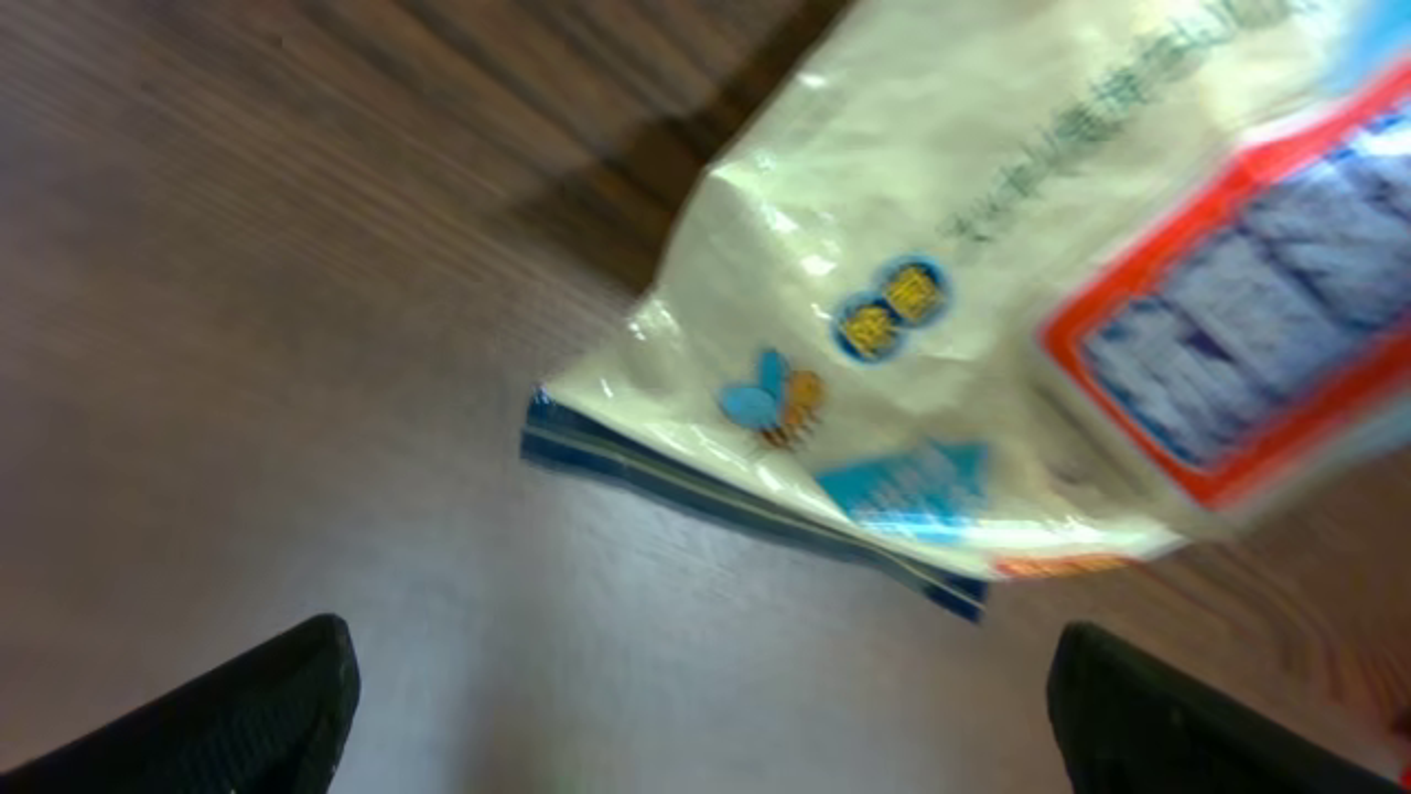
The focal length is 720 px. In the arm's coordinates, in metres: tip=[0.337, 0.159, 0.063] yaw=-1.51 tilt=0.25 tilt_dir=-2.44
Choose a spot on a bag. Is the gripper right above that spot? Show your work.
Bag: pixel (1010, 340)
Spot straight below the gripper: (666, 469)
Gap right in the image ≈ 0.058 m
Gap up in the image ≈ 0.022 m
Image right, in the arm's axes = (cos(yaw), sin(yaw)) = (cos(-1.51), sin(-1.51)) = (0.061, -0.998)
Image up, in the arm's axes = (-sin(yaw), cos(yaw)) = (0.998, 0.061)
Move = gap right · image right + gap up · image up = 0.058 · (0.061, -0.998) + 0.022 · (0.998, 0.061) = (0.025, -0.057) m
New position = tip + move = (0.337, 0.159) + (0.025, -0.057) = (0.362, 0.102) m
Length of the move = √(0.025² + (-0.057)²) = 0.062 m
Lined up (within 0.02 m)? 0.062 ≥ 0.02, so no
